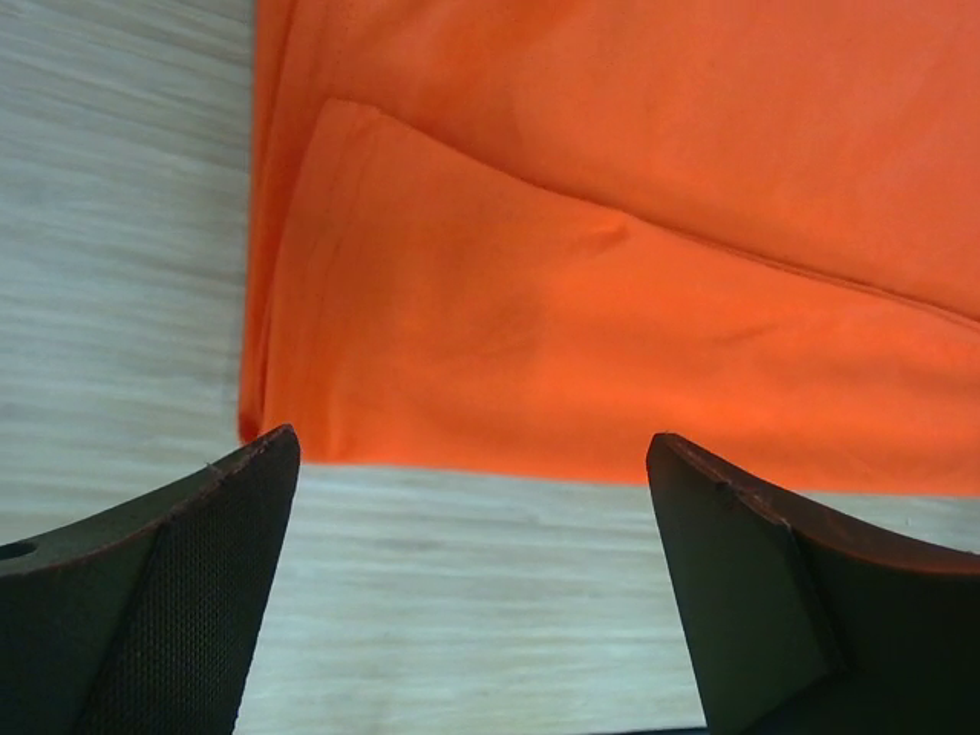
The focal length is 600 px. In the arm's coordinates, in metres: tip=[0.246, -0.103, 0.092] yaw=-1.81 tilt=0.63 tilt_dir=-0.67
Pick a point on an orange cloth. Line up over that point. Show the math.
Orange cloth: pixel (559, 230)
Going straight down, the gripper lands at: (419, 361)
Error right in the picture ≈ 0.051 m
Error up in the picture ≈ 0.045 m
Picture right, in the arm's axes = (cos(yaw), sin(yaw)) = (cos(-1.81), sin(-1.81)) = (-0.237, -0.972)
Picture up, in the arm's axes = (-sin(yaw), cos(yaw)) = (0.972, -0.237)
Move = error right × picture right + error up × picture up = 0.051 × (-0.237, -0.972) + 0.045 × (0.972, -0.237) = (0.032, -0.060) m
New position = tip + move = (0.246, -0.103) + (0.032, -0.060) = (0.278, -0.163) m
Distance to move = √(0.032² + (-0.060)²) = 0.068 m
Lined up already (within 0.02 m)? 0.068 ≥ 0.02, so no
